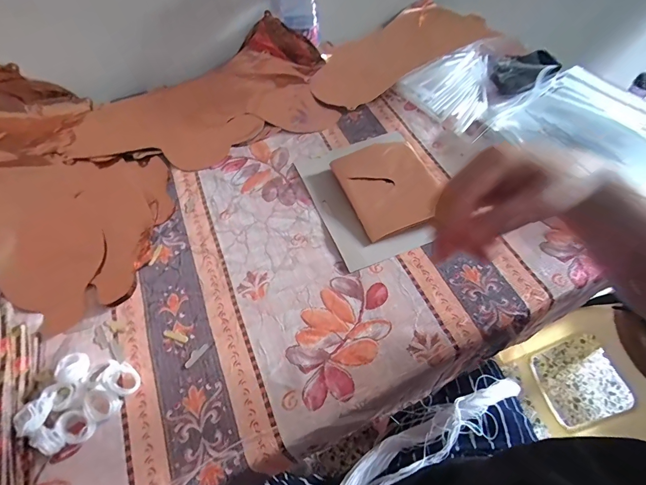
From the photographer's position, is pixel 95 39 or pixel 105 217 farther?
pixel 95 39

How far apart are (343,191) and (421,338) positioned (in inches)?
8.07

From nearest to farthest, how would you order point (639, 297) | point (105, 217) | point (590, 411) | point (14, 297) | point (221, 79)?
point (639, 297) → point (14, 297) → point (105, 217) → point (221, 79) → point (590, 411)

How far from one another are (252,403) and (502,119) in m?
0.490

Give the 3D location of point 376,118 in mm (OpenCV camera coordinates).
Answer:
(82, -191, 537)

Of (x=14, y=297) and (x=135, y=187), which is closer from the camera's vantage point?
(x=14, y=297)

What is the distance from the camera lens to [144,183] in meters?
0.477

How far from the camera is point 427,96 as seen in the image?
1.716 ft

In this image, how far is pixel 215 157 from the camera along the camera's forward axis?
0.507m

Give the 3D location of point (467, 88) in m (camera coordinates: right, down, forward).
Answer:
(0.219, -0.232, 0.524)

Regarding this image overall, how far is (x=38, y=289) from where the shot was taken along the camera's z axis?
0.392 m

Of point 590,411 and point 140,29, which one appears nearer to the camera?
point 140,29

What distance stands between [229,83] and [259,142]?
16.7 cm

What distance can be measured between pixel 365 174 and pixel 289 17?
1.037 ft

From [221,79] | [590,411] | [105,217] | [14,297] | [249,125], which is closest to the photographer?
[14,297]

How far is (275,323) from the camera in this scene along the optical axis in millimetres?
362

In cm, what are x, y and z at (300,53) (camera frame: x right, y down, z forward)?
(-3.8, -32.2, 60.3)

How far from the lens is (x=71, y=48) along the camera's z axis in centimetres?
64.1

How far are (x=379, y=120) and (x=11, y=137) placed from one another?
53.4cm

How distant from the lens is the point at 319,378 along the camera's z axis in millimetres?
329

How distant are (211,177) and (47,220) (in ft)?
0.665

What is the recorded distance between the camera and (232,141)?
52.1 centimetres

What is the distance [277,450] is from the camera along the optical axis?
29.9 cm
